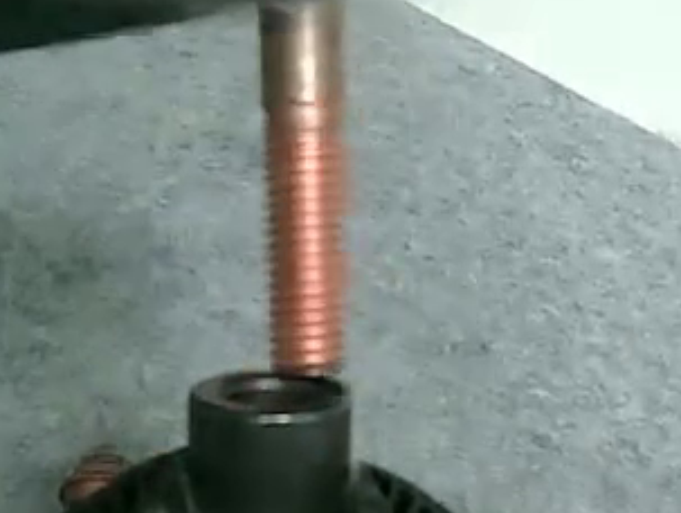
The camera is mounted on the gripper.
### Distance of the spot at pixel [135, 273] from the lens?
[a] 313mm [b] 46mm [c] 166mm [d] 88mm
[a] 313mm

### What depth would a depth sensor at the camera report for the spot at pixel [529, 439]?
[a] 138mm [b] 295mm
[b] 295mm

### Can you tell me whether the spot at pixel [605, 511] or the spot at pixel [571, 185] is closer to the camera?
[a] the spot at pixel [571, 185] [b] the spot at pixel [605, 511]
[b] the spot at pixel [605, 511]

